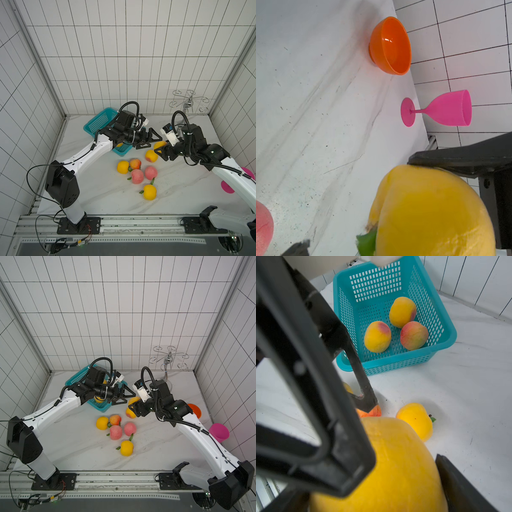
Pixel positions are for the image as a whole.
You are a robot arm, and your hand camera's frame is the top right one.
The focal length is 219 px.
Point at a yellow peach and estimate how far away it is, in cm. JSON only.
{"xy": [431, 241], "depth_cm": 9.5}
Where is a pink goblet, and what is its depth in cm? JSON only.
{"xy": [448, 107], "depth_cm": 50.4}
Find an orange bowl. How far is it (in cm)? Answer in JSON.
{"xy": [390, 45], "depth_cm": 49.4}
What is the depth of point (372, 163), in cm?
47.1
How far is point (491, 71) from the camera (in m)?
0.566
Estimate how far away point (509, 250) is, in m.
0.162
